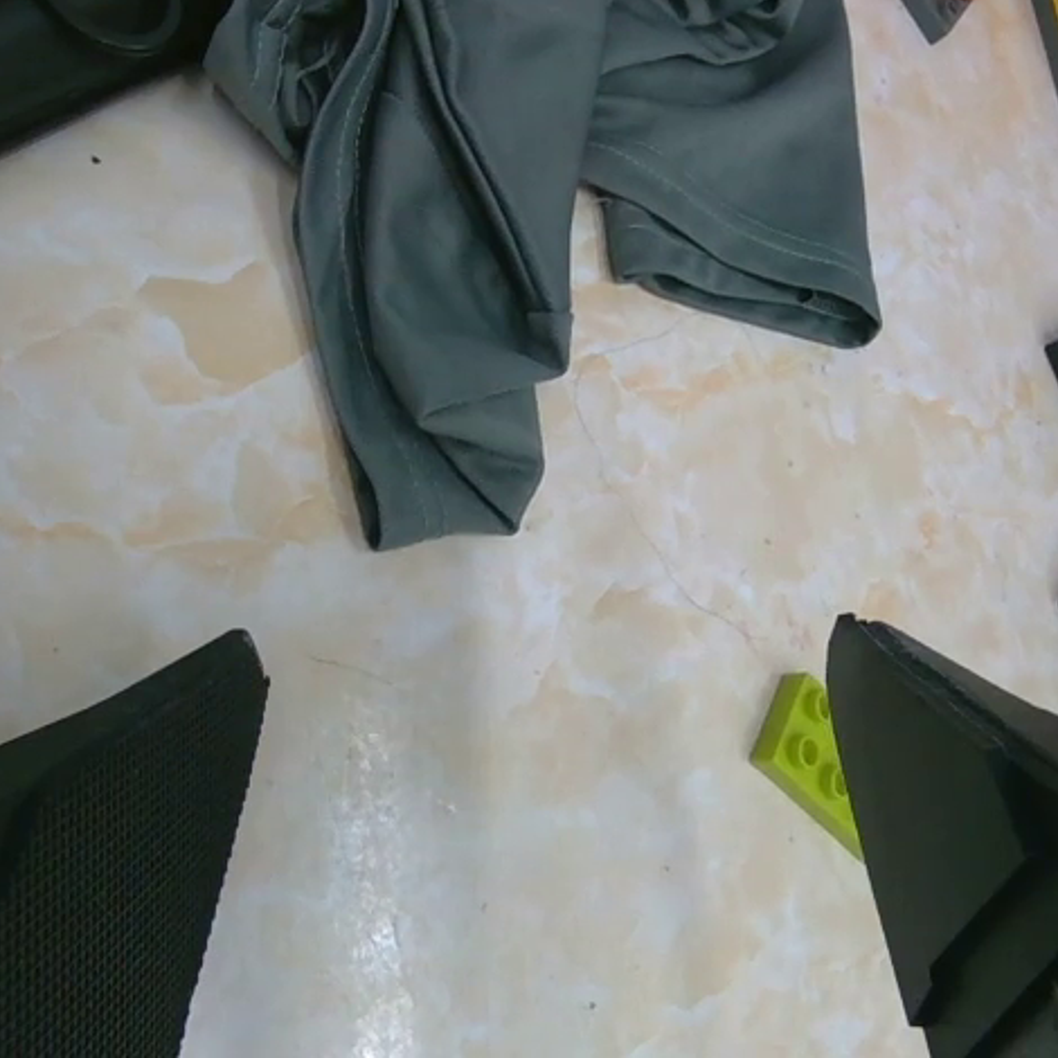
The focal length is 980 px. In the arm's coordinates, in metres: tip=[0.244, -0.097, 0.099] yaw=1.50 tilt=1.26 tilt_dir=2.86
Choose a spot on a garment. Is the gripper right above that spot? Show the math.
Garment: pixel (451, 95)
Where the gripper would land: (335, 707)
Gap right in the image ≈ 0.003 m
Gap up in the image ≈ 0.144 m
Image right, in the arm's axes = (cos(yaw), sin(yaw)) = (cos(1.50), sin(1.50)) = (0.071, 0.997)
Image up, in the arm's axes = (-sin(yaw), cos(yaw)) = (-0.997, 0.071)
Move = gap right × image right + gap up × image up = 0.003 × (0.071, 0.997) + 0.144 × (-0.997, 0.071) = (-0.143, 0.013) m
Target = tip + move = (0.244, -0.097) + (-0.143, 0.013) = (0.101, -0.084) m
Distance to move = √((-0.143)² + 0.013²) = 0.144 m
Lined up (within 0.02 m)? 0.144 ≥ 0.02, so no
